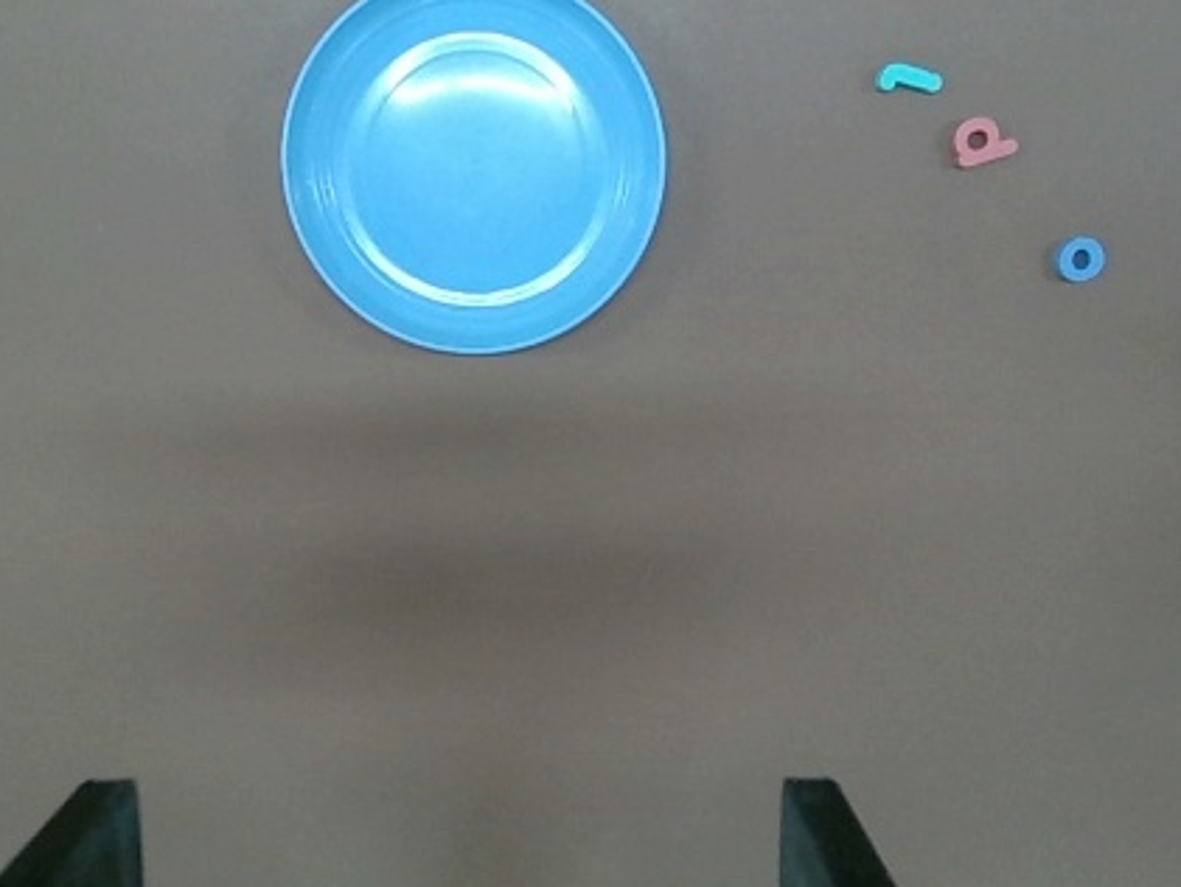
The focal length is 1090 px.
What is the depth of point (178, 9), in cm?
56.5
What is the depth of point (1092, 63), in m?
0.581
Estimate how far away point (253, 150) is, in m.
0.581
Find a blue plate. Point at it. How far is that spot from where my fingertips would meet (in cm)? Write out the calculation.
Where the fingertips would meet: at (465, 802), depth: about 16.4 cm
Blue plate: at (472, 141), depth: about 57.8 cm
Forward = object depth - fingertip depth = 57.8 - 16.4 = 41.4 cm
Right of the fingertips: about -2.2 cm
Down from the fingertips: about -19.5 cm
Distance = sqrt(forward^2 + right^2 + down^2) = sqrt(41.4^2 + (-2.2)^2 + (-19.5)^2) = 45.8 cm
